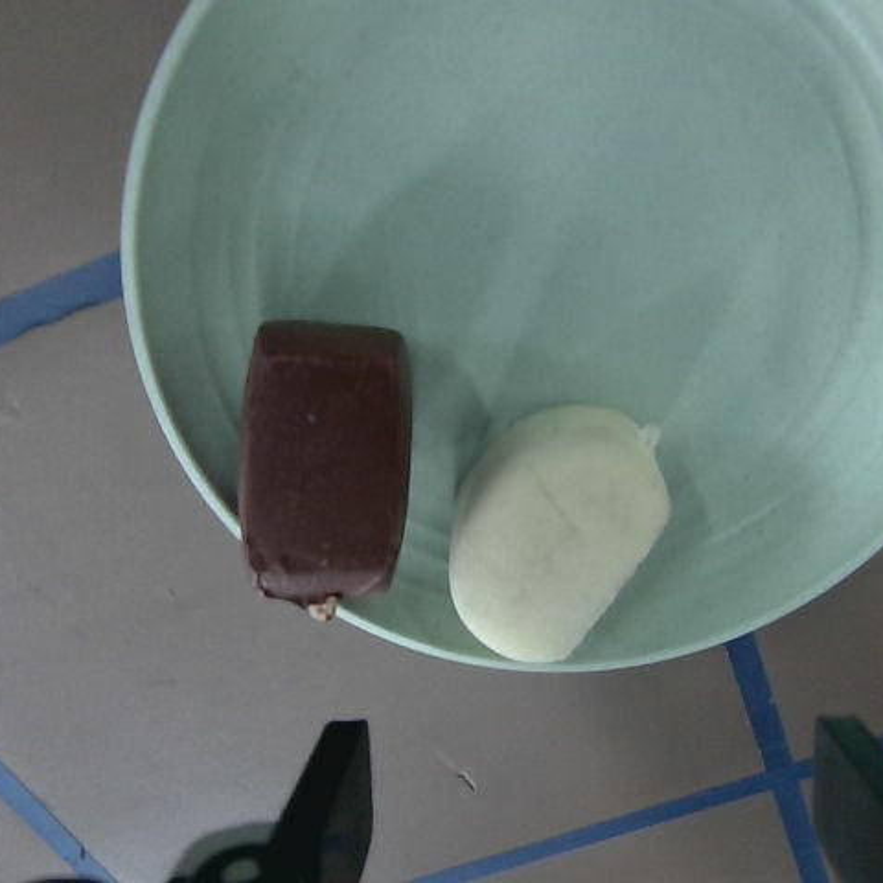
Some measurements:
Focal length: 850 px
**Question:** After rotating the image 360 degrees, does the dark reddish-brown bun at x=324, y=462 appear to the left of the cream-white bun at x=558, y=532?
**Answer:** Yes

**Question:** Which way should the gripper move sideways to back away from the dark reddish-brown bun at x=324, y=462, right or left, from the camera's view?
**Answer:** Right

